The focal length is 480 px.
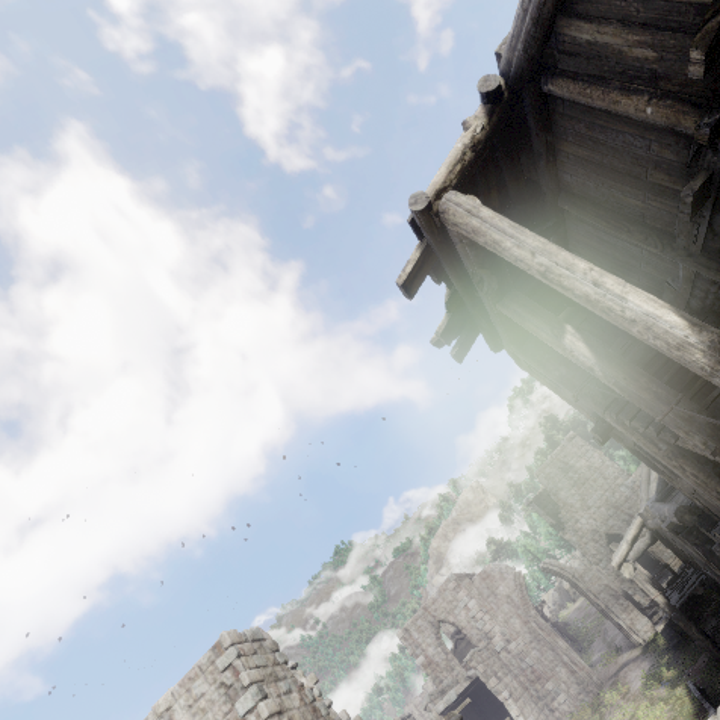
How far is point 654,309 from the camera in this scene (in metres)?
4.79

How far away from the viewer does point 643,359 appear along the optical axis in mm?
8867

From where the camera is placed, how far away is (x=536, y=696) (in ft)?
93.0

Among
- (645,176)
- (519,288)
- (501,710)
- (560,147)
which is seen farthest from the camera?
(501,710)

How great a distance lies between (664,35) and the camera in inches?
190

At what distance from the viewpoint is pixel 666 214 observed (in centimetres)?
688

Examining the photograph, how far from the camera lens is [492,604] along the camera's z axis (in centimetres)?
3169

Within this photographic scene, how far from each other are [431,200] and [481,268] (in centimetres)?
131

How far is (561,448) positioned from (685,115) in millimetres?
31507

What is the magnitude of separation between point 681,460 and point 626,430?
0.96 meters

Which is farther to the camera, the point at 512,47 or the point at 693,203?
the point at 512,47

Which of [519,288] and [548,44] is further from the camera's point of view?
[519,288]

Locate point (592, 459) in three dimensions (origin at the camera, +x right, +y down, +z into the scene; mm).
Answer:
(15868, 6800, 32382)

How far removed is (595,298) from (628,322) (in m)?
0.43

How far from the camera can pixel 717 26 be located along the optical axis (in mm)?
3888

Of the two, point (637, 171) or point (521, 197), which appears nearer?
point (637, 171)

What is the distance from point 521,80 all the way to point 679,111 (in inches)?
85.8

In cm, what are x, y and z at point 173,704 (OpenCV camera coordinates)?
(-494, 916, 1245)

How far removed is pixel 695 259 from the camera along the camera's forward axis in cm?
702

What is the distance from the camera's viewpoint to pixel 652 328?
4751 mm

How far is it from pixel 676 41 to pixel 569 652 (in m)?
33.6

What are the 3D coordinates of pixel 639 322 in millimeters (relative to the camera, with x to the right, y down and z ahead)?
(2810, -361, 4842)

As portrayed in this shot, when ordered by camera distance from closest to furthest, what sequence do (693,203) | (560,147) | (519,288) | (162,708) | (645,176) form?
1. (693,203)
2. (645,176)
3. (560,147)
4. (519,288)
5. (162,708)
